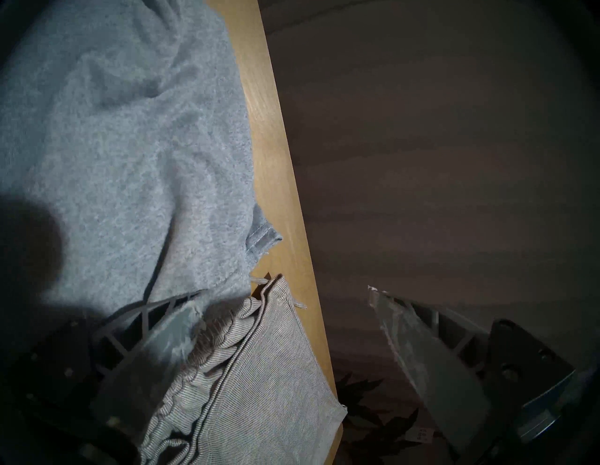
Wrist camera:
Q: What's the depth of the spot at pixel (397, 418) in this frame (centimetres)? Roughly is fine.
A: 88 cm.
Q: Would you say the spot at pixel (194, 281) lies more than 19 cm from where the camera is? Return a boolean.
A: False
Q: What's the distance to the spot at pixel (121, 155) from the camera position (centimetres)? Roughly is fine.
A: 9 cm.
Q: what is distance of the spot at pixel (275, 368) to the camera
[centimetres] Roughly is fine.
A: 22 cm.
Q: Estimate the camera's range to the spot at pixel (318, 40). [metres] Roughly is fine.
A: 0.63 m.
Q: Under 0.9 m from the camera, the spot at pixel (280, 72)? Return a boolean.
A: True
